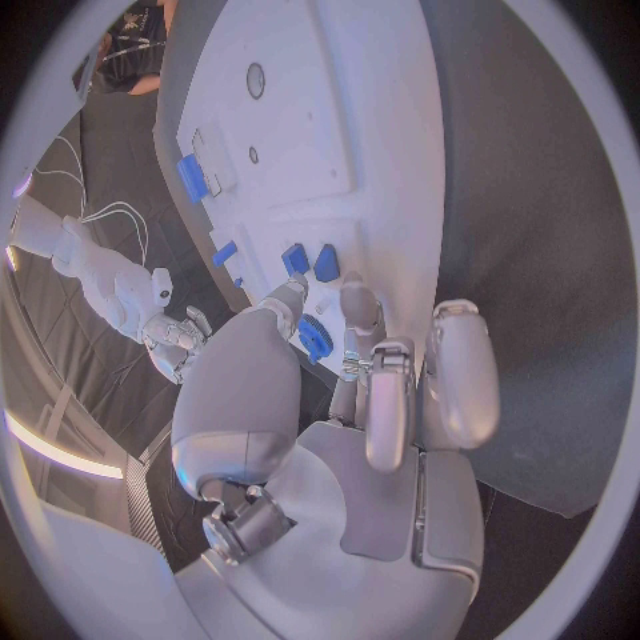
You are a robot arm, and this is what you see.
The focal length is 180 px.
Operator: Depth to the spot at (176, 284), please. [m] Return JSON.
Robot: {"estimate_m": 0.891}
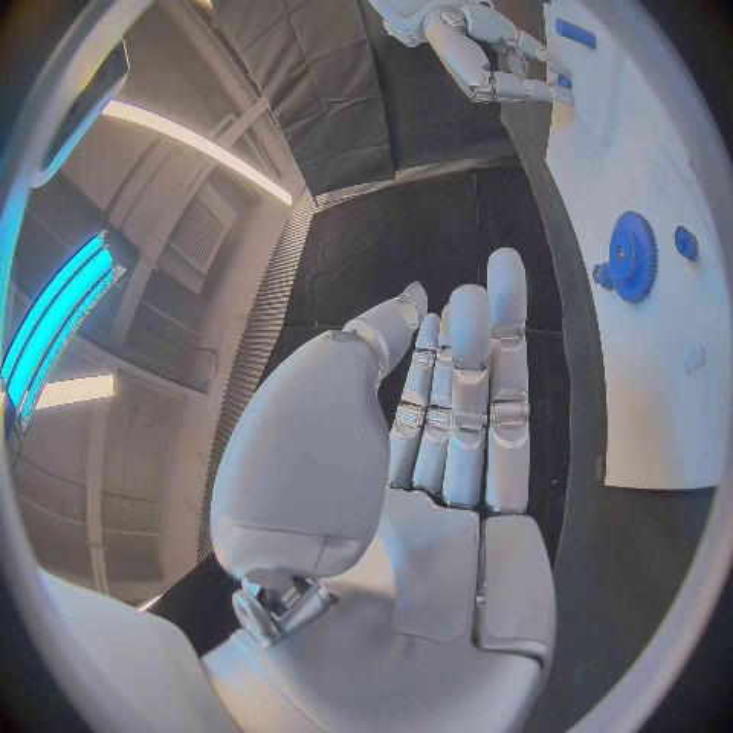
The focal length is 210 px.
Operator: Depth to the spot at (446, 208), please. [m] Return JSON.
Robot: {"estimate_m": 0.870}
